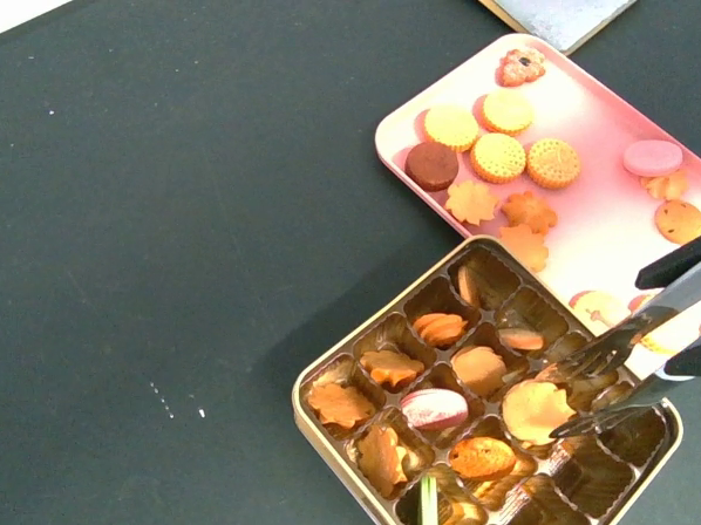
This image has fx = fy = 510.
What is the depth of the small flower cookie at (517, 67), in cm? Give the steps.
Actual span ≈ 4.2 cm
Endpoints: (499, 67), (543, 67)
Span in the image = 543 - 499 = 44 px
Depth = focal length * actual span / span in the image = 510 * 4.2 / 44 = 48.7 cm
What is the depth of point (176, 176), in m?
0.422
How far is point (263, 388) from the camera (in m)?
0.359
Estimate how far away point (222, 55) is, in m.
0.476
